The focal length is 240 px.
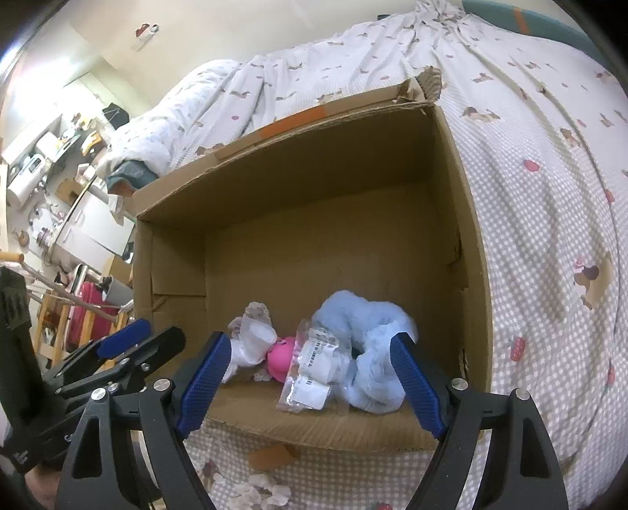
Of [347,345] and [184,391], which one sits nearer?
[184,391]

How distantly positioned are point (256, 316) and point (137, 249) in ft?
0.481

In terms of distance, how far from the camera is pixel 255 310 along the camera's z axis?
234mm

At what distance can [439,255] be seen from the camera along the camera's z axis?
0.180 m

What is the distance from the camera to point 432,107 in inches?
3.80

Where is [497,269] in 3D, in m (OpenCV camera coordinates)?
(0.164, -0.002, 0.169)

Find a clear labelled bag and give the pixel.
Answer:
(318,361)

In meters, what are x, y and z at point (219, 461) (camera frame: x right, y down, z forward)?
(-0.105, 0.215, 0.197)

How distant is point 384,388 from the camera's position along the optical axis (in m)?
0.129

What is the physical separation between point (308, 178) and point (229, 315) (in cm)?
17.6

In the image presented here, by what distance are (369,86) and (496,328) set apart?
51.9 cm

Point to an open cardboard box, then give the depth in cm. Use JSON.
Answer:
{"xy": [471, 219], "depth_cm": 9.0}

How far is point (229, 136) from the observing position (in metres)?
0.528

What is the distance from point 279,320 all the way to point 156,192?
0.206 m

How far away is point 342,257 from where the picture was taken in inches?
8.51

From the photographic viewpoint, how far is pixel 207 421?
0.723 feet

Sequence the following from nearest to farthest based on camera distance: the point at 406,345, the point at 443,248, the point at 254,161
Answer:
the point at 406,345 → the point at 254,161 → the point at 443,248

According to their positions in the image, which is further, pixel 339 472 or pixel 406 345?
pixel 339 472

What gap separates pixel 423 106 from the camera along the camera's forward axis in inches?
3.86
